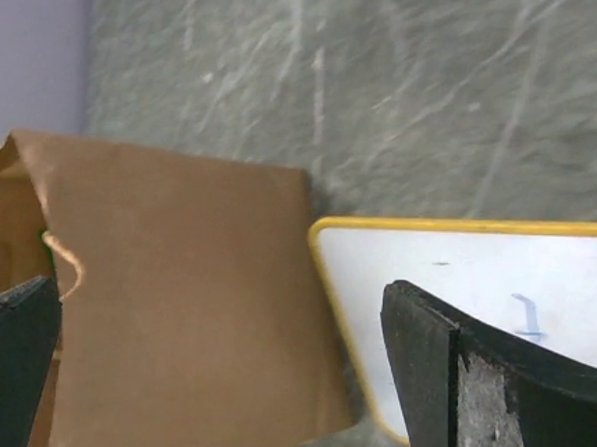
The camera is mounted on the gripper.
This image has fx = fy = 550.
How much lateral travel brings the tool tip in line with the whiteboard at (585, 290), in inches? -> 7.0 inches to the right
Would the whiteboard remain out ahead of the end effector after it moves 1 inch forward? -> Yep
Do I correct left or right to get aligned with the brown paper bag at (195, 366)? -> Left
how far ahead along the gripper direction is the brown paper bag
In inches, please. -> Approximately 3.0 inches
